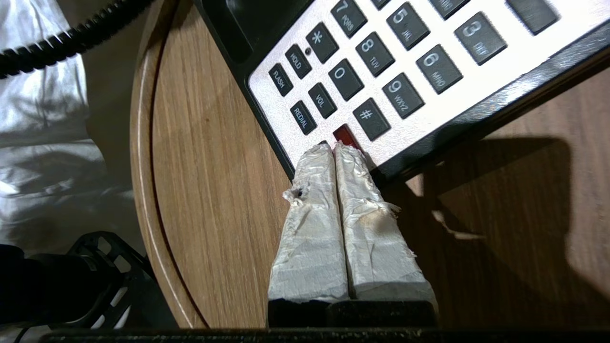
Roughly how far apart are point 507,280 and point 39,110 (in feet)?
1.520

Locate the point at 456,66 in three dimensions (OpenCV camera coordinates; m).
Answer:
(0.052, -0.037, 0.104)

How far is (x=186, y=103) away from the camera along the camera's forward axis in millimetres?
222

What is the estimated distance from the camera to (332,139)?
13.4 centimetres

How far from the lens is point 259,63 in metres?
0.152

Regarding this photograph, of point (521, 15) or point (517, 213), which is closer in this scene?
point (521, 15)

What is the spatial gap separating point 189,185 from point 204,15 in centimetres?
11.5

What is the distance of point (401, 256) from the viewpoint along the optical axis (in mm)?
76

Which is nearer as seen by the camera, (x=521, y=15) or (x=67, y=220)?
(x=521, y=15)

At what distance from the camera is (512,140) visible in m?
0.133

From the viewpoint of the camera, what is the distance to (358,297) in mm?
68

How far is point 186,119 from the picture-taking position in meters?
0.223

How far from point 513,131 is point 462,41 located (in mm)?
56

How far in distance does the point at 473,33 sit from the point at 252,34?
111 millimetres

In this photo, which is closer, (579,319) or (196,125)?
(579,319)

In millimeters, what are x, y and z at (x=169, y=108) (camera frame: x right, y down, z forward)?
(-102, -50, 231)

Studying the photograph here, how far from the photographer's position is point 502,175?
13.5 cm
